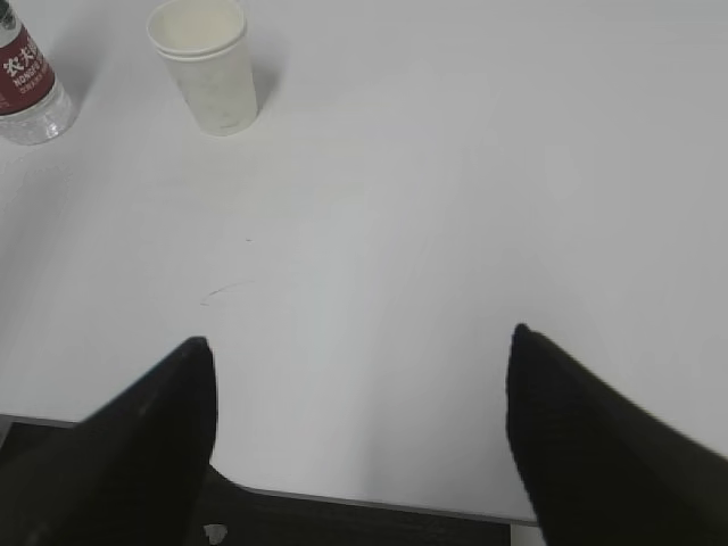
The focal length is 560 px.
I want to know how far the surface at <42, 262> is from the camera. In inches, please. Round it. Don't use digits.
sixteen inches
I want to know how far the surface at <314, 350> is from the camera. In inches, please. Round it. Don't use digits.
fourteen inches
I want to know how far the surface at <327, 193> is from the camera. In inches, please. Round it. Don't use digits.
seventeen inches
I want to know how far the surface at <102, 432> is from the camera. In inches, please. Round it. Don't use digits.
three inches
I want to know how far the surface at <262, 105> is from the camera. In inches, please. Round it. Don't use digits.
nineteen inches
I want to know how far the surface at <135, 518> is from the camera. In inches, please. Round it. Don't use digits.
three inches
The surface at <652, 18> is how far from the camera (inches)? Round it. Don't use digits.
twenty inches
